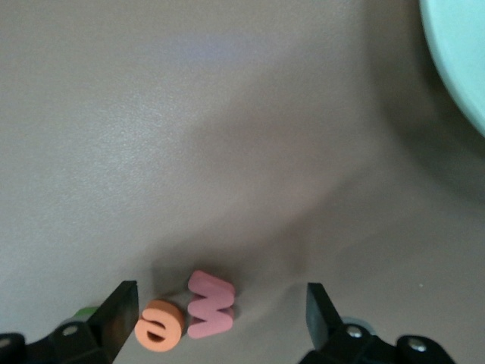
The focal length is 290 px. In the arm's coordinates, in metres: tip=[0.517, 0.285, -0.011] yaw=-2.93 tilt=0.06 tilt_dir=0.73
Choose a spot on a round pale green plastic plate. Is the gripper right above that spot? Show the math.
Round pale green plastic plate: at (453, 23)
Going straight down, the gripper lands at: (225, 290)
Offset right in the image ≈ 0.099 m
Offset up in the image ≈ 0.130 m
Image right, in the arm's axes = (cos(yaw), sin(yaw)) = (cos(-2.93), sin(-2.93)) = (-0.978, -0.210)
Image up, in the arm's axes = (-sin(yaw), cos(yaw)) = (0.210, -0.978)
Move = offset right × image right + offset up × image up = 0.099 × (-0.978, -0.210) + 0.130 × (0.210, -0.978) = (-0.070, -0.148) m
Target = tip + move = (0.517, 0.285) + (-0.070, -0.148) = (0.447, 0.137) m
Distance to move = √((-0.070)² + (-0.148)²) = 0.164 m
Lined up (within 0.02 m)? 0.164 ≥ 0.02, so no
